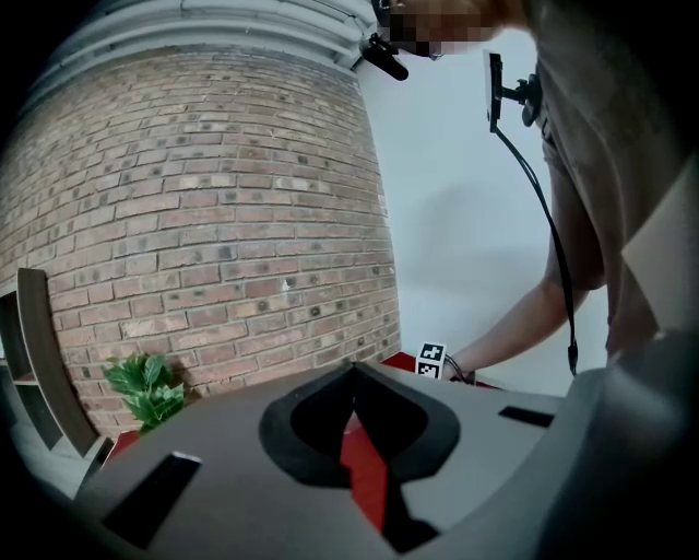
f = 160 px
Point (335, 353) appears at a camera distance of 62.5 cm.
Point (442, 278) appears at a camera distance of 64.3 cm.
Point (253, 218) appears at a camera distance of 46.9 cm.
Point (450, 334) appears at a camera distance of 63.8 cm.
Point (350, 237) appears at a camera distance of 67.1 cm.
Point (202, 307) appears at a camera distance of 38.5 cm.
In the real scene, point (446, 313) and point (335, 353) are separated by 49.8 cm, point to point.
The straight-line distance between point (442, 278) and point (450, 334) is 25.0 cm.
